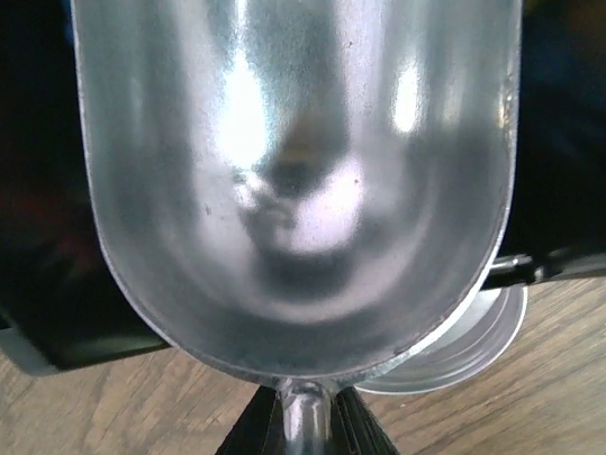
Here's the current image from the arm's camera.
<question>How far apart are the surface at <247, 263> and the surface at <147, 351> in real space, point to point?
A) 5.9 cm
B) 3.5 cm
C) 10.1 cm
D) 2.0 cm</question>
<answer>B</answer>
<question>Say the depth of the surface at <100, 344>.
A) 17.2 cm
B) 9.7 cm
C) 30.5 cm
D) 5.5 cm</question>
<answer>B</answer>
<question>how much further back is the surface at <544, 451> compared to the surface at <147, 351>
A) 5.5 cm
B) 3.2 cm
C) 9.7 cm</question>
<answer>C</answer>
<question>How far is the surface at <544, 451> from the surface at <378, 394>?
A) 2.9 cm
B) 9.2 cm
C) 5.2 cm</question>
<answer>B</answer>
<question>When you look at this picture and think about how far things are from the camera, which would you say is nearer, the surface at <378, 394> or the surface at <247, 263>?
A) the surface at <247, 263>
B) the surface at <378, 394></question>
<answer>A</answer>
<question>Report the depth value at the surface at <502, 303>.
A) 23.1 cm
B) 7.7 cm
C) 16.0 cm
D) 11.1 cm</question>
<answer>C</answer>
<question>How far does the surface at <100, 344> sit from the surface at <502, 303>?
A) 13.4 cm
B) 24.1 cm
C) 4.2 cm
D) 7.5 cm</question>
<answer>A</answer>
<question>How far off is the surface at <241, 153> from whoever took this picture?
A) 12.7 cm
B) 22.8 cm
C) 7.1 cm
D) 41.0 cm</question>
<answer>A</answer>
